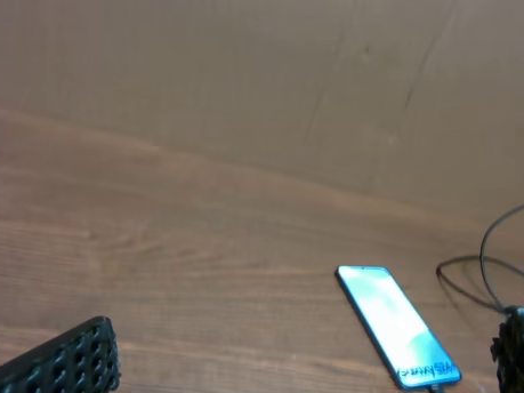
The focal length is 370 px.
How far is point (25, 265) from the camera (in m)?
0.310
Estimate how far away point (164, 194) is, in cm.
46.8
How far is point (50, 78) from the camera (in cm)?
51.9
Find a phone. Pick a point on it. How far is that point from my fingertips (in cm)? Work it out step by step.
Where the fingertips would meet: at (292, 338), depth ≈ 9.5 cm
Phone: at (418, 361), depth ≈ 35.2 cm
Forward = object depth − fingertip depth = 35.2 − 9.5 = 25.7 cm
Right of the fingertips ≈ 11.7 cm
Down from the fingertips ≈ 11.4 cm
Total distance = √(forward² + right² + down²) = √(25.7² + 11.7² + 11.4²) = 30.5 cm
